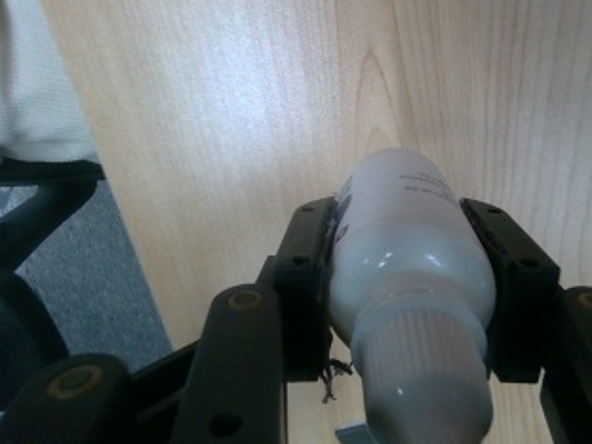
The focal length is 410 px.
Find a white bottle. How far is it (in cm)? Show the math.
Pixel: (414, 288)
Edge pixels: (330, 296), (493, 296)
Size in the image = 493 - 330 = 163 px
Physical size ≈ 3.1 cm
Depth = focal length · physical size / size in the image = 410 · 3.1 / 163 = 7.8 cm
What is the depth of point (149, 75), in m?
0.169
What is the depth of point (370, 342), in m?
0.068
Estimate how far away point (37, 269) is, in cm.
93.0
